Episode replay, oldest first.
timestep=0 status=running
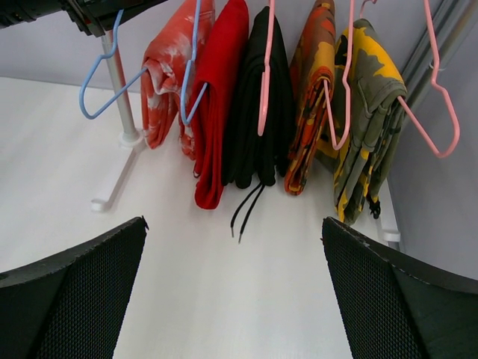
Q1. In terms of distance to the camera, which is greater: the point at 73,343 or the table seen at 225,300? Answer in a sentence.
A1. Of the point at 73,343 and the table seen at 225,300, the one farther from the camera is the table seen at 225,300.

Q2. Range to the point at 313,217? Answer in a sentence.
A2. In camera coordinates, the point at 313,217 has a depth of 57.1 cm.

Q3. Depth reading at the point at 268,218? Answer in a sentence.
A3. The distance between the lens and the point at 268,218 is 56.6 cm.

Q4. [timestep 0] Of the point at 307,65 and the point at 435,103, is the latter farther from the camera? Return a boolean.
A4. True

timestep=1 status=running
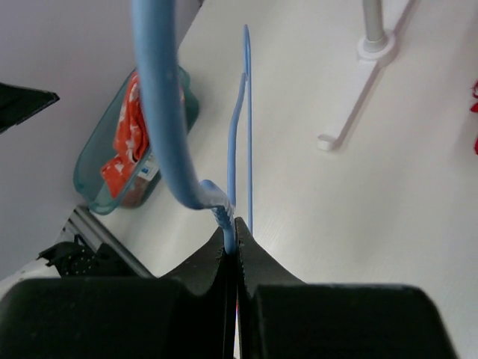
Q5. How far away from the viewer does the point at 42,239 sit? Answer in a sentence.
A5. The point at 42,239 has a depth from the camera of 79.4 cm.

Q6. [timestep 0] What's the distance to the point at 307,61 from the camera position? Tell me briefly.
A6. The camera depth at the point at 307,61 is 46.6 cm.

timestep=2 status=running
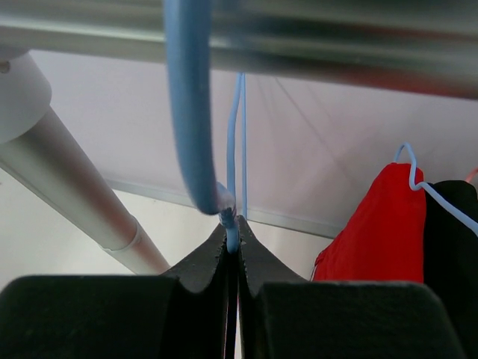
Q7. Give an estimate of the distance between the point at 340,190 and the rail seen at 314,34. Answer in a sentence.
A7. In the real scene, the point at 340,190 and the rail seen at 314,34 are separated by 41.6 cm, point to point.

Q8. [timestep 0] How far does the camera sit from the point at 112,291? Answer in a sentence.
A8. The distance from the camera to the point at 112,291 is 11.0 cm.

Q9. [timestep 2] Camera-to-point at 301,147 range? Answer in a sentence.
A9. The photo places the point at 301,147 at a depth of 37.8 cm.

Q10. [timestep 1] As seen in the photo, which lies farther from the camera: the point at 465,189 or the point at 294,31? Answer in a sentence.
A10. When the point at 465,189 and the point at 294,31 are compared by camera distance, the farther is the point at 294,31.

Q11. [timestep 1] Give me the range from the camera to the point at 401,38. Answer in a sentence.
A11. Relative to the camera, the point at 401,38 sits at a depth of 45.8 cm.

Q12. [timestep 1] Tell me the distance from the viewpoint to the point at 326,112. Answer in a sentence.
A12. The z-distance from the camera to the point at 326,112 is 48.7 cm.

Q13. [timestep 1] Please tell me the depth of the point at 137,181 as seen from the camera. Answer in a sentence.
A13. Looking through the camera, the point at 137,181 is about 61.7 cm away.

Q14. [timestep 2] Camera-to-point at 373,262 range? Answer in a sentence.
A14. From where the picture was taken, the point at 373,262 is about 22.9 cm away.

